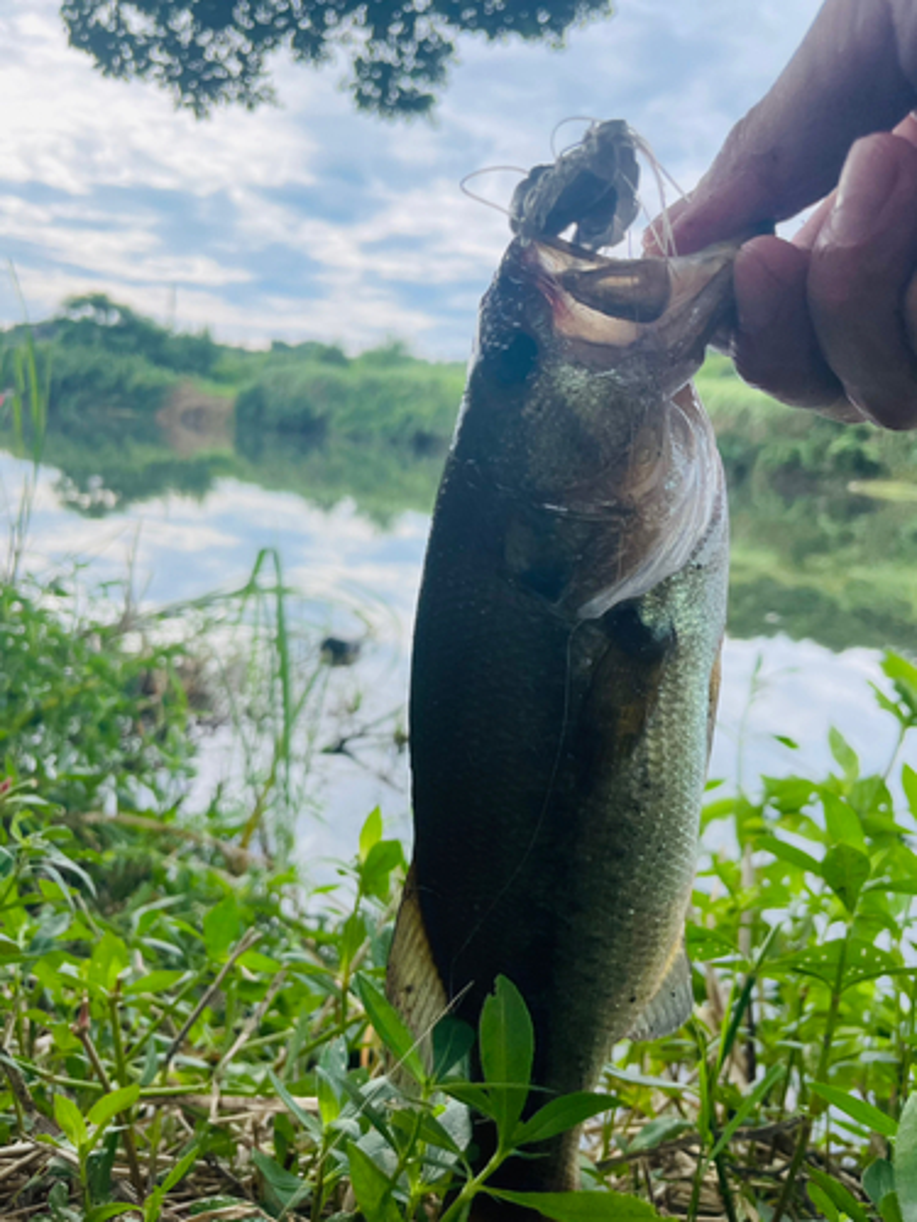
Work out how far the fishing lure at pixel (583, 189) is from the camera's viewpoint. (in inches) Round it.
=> 14 in
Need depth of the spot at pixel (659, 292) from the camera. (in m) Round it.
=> 0.36 m
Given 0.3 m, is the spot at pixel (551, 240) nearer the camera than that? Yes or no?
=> No
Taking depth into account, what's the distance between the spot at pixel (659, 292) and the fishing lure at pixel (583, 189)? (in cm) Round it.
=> 3 cm
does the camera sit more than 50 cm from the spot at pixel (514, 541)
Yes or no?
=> No
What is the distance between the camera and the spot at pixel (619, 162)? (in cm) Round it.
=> 36 cm
